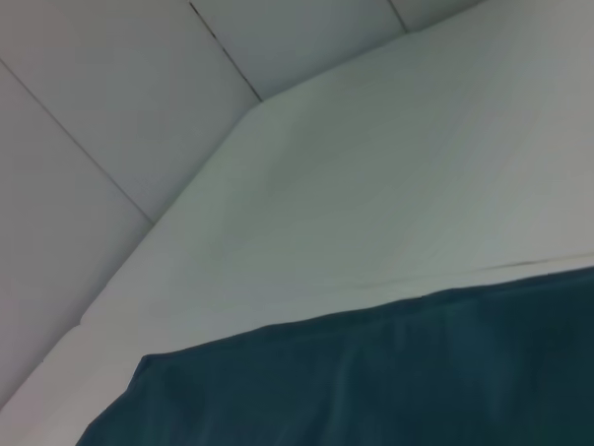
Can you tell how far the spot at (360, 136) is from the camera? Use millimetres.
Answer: 793 millimetres
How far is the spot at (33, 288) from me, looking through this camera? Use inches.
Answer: 35.7 inches
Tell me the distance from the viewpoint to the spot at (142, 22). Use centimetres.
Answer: 108.7 centimetres
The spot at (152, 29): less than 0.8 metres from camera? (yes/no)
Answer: no
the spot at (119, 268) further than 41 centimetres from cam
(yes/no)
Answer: yes
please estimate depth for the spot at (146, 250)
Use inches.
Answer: 38.3 inches
